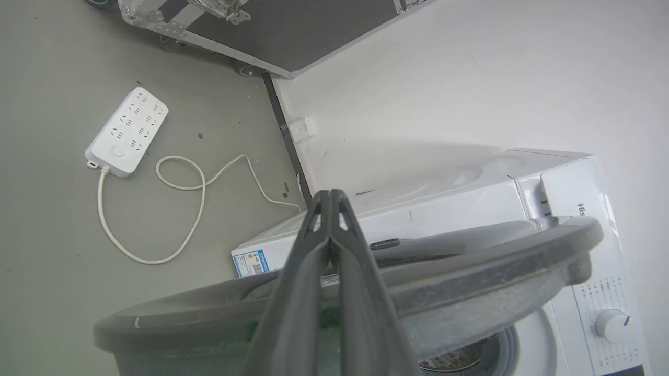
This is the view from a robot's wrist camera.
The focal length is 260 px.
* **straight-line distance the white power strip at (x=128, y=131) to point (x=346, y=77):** 34.3 inches
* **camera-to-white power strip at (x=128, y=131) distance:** 23.2 inches
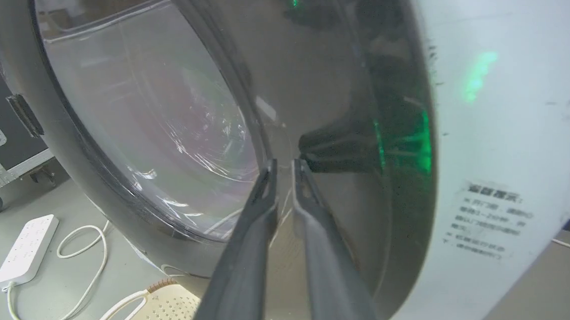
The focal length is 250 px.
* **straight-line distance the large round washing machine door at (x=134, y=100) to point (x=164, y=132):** 1.9 inches
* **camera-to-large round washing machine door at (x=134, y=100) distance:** 11.0 inches
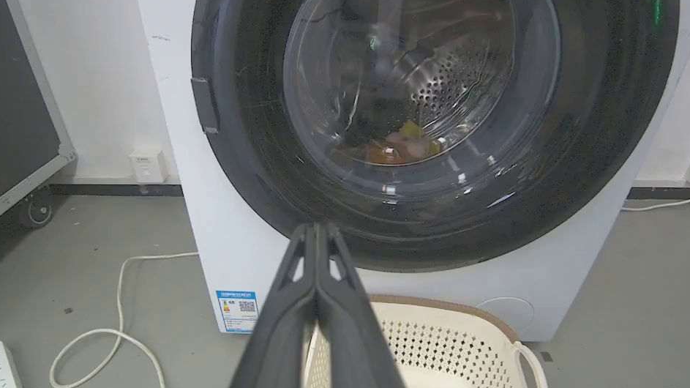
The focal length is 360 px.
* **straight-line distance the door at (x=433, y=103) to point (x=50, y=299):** 36.5 inches
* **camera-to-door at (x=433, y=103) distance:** 18.7 inches
